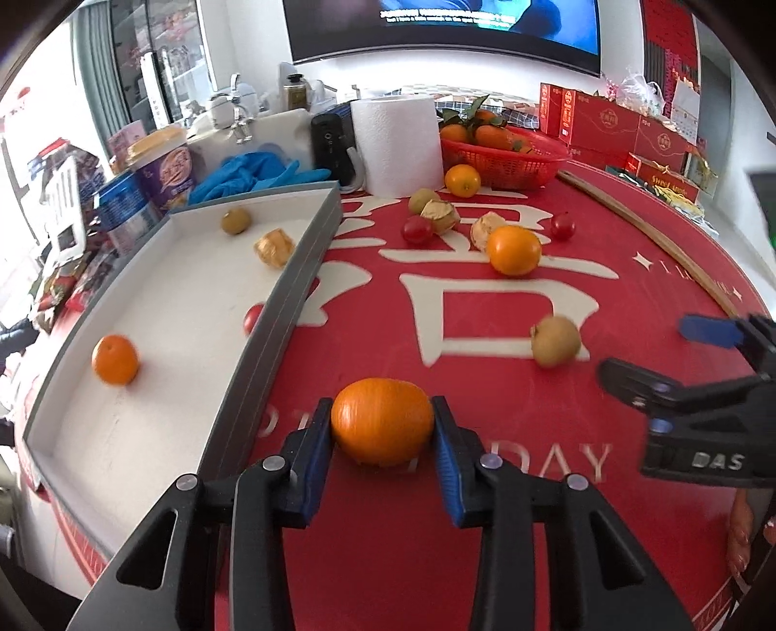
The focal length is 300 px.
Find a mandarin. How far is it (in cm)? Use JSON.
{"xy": [382, 421], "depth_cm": 9.4}
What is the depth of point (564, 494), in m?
0.059
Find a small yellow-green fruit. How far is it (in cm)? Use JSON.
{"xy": [236, 221], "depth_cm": 24.1}
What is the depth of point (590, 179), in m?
0.308
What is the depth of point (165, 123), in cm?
129.0
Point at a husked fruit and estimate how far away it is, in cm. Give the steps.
Location: (273, 247)
Endpoints: (262, 262), (289, 235)
Size in pixels = sqrt((289 - 262)^2 + (262 - 235)^2) = 38 px
Physical size: about 2.6 cm
Depth = focal length * physical size / size in pixels = 300 * 2.6 / 38 = 20.5 cm
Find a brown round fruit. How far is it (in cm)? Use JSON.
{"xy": [556, 340], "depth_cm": 12.1}
